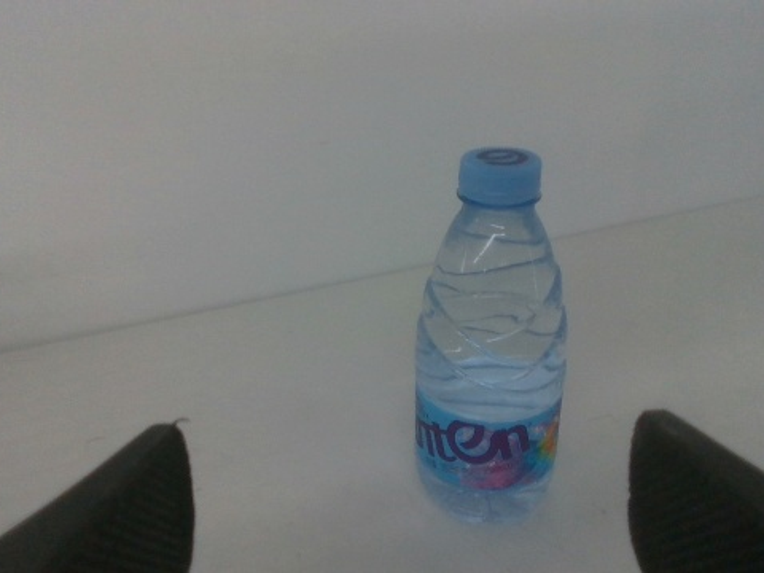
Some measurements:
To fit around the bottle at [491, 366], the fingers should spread 6 centimetres.
